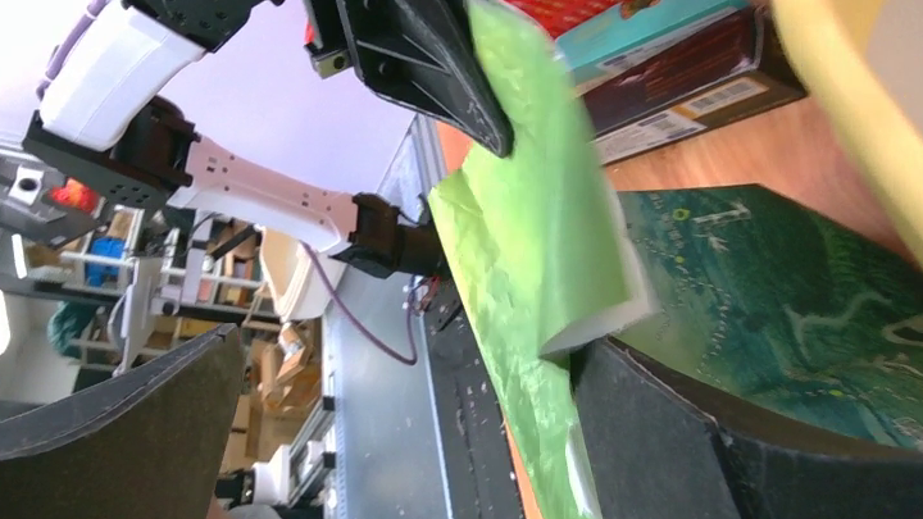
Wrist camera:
Question: Determine if the end effector, advanced 6.3 cm along its pointing direction, would still be short of the pale yellow litter box at (873, 3). Reply YES or NO.
Answer: YES.

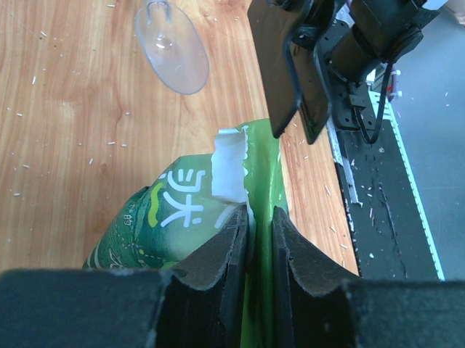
Question: Determine if the end effector, advanced 60 cm along its pointing direction, would still be short of the translucent scoop at (169, 40). Reply YES or NO.
Answer: NO.

